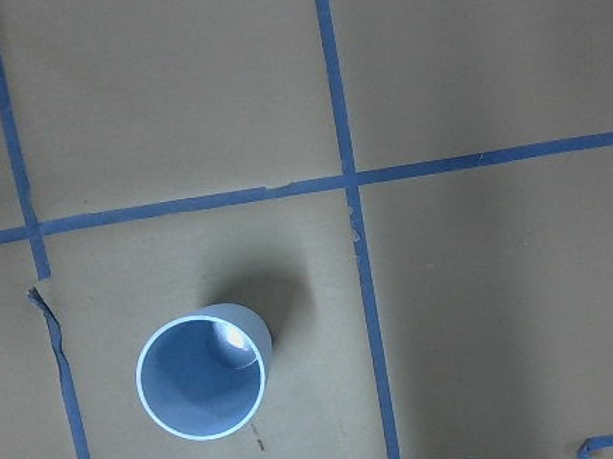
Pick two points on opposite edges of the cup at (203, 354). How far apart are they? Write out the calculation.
Physical size ≈ 8.9 cm
Endpoints: (203, 308), (203, 440)
Apparent size = 440 - 308 = 132 px
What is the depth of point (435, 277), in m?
0.504
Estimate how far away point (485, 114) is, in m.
0.490
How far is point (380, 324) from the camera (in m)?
0.508
